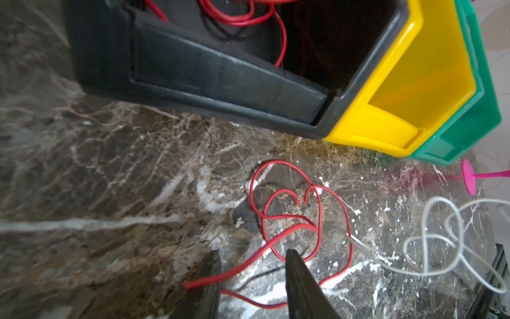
The yellow bin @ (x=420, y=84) is positioned to the gripper's right.
The marble is positioned to the gripper's left.
The approach depth from the fingertips to the yellow bin is about 0.110m.
The approach depth from the fingertips to the marble is about 0.015m.
